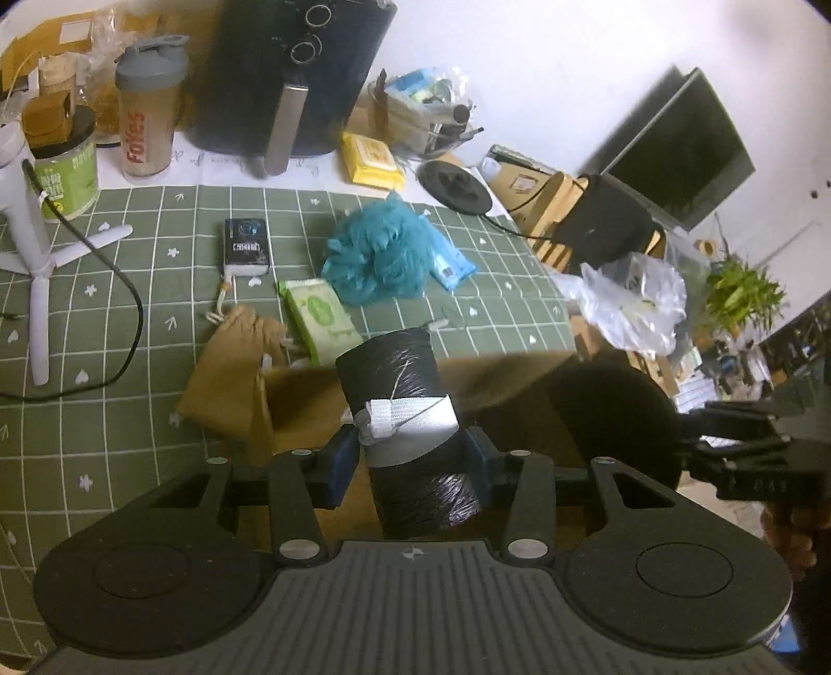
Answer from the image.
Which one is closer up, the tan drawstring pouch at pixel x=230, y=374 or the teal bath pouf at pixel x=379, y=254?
Going with the tan drawstring pouch.

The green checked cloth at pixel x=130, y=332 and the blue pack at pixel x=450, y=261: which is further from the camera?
The farther one is the blue pack.

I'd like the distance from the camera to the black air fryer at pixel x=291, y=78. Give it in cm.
Close to 39.6 cm.

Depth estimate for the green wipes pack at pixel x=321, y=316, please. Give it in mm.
394 mm or so.

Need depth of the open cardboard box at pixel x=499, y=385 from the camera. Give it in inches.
I'd say 12.8 in.

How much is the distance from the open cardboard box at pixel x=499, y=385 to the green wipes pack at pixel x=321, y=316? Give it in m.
Roughly 0.193 m in a straight line.

